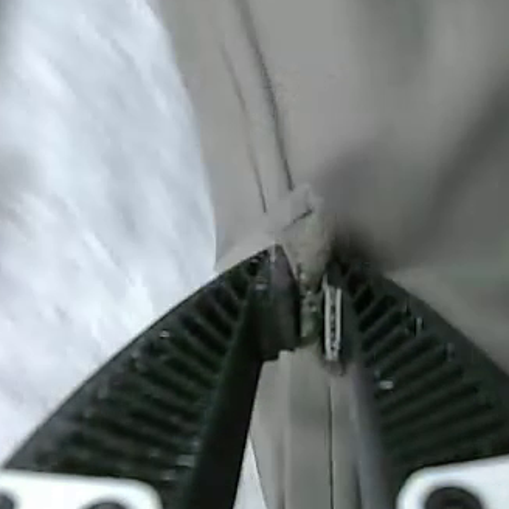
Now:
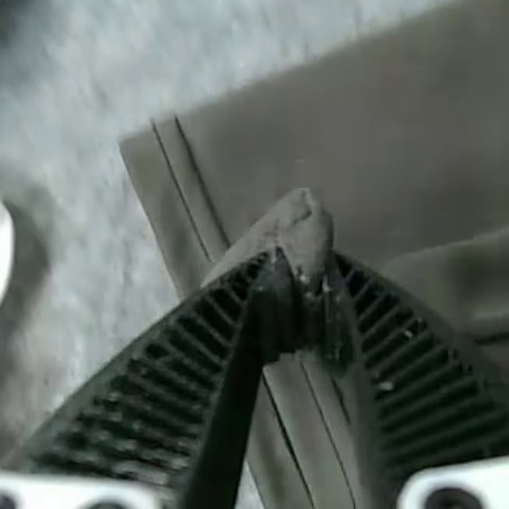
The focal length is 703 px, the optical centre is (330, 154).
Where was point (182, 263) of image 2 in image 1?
[198, 48]
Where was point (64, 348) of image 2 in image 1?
[36, 133]
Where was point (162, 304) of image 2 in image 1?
[168, 98]
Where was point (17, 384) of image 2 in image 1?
out of view
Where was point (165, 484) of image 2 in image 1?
on the gripper
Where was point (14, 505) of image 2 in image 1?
on the gripper
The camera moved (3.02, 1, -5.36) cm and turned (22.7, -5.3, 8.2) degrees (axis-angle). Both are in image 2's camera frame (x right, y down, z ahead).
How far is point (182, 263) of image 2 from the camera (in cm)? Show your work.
In image 1: (198, 48)
Lens distortion: small
Corrected for the turn = (198, 48) rotated by (-22.7, 5.3, -8.2) degrees = (269, 345)
Parallax in x = 269 - 182 = 87 px
Pixels from centre = 269 - 330 = -61 px
Depth = (focal length * move right - pixels from centre * move ahead) / parallax = (703 * 3.02 - (-61) * (-5.36)) / 87 = (2123.06 - 326.96) / 87 = 1796.1 / 87 = 20.6 cm
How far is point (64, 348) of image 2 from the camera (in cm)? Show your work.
In image 1: (36, 133)
Lens distortion: small
Corrected for the turn = (36, 133) rotated by (-22.7, 5.3, -8.2) degrees = (111, 460)
Parallax in y = 460 - 348 = 112 px
Pixels from centre = 460 - 154 = 306 px
Depth = (focal length * move down - pixels from centre * move ahead) / parallax = (703 * 1 - 306 * (-5.36)) / 112 = (703 - (-1640.16)) / 112 = 2343.16 / 112 = 20.9 cm
